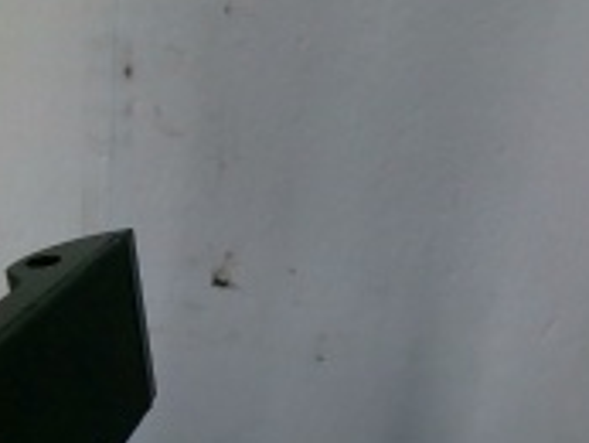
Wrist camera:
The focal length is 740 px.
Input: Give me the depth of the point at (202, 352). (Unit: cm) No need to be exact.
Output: 27 cm
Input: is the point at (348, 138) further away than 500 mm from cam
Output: no
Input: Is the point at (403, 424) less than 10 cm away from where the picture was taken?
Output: no
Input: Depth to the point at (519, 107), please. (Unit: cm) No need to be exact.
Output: 23 cm
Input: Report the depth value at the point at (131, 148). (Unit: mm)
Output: 263 mm
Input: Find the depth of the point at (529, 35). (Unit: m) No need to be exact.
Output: 0.23 m
